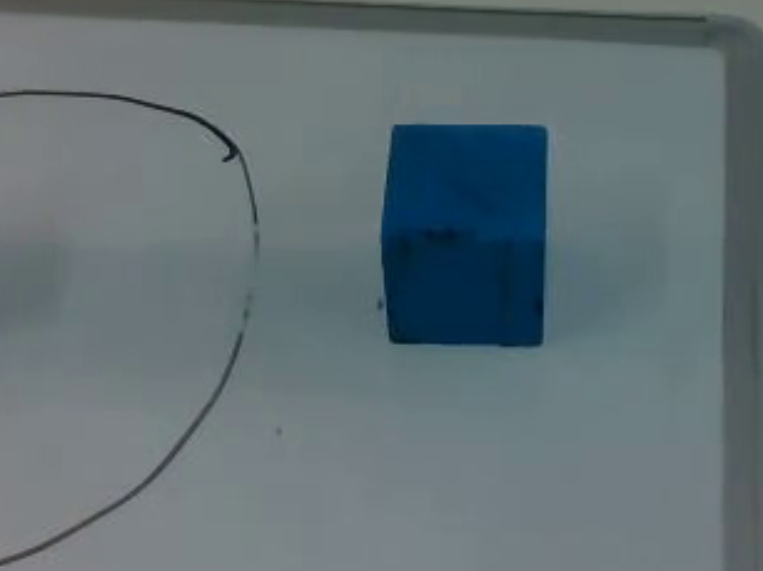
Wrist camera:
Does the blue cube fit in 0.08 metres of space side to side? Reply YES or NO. YES.
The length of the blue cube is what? 0.067 metres.
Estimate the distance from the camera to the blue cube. 0.438 metres.
